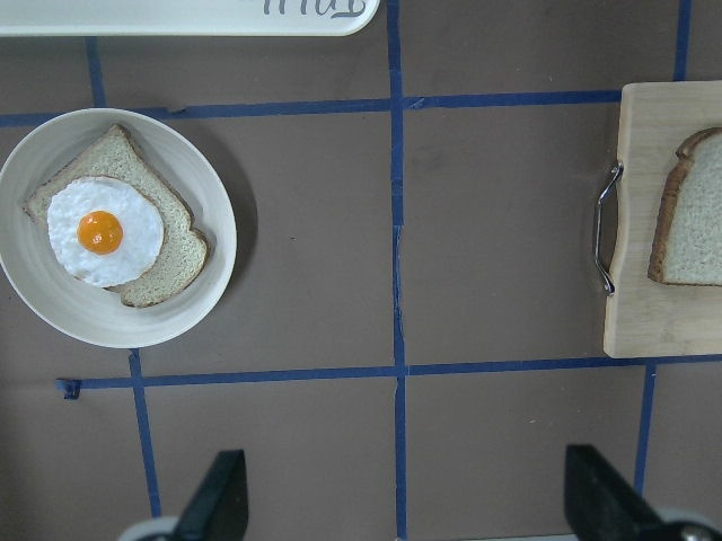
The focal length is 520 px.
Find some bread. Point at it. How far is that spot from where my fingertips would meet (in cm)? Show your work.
Where the fingertips would meet: pixel (401, 459), depth ~ 16.0 cm
Bread: pixel (698, 207), depth ~ 43.4 cm
Ahead = object depth - fingertip depth = 43.4 - 16.0 = 27.4 cm
Right of the fingertips ~ 26.7 cm
Down from the fingertips ~ -11.0 cm
Distance = sqrt(ahead**2 + right**2 + down**2) = sqrt(27.4**2 + 26.7**2 + (-11.0)**2) = 39.8 cm
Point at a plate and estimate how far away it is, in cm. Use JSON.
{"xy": [68, 321], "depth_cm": 44.9}
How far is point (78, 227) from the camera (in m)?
0.423
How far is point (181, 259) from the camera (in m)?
0.443
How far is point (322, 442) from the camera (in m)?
0.504
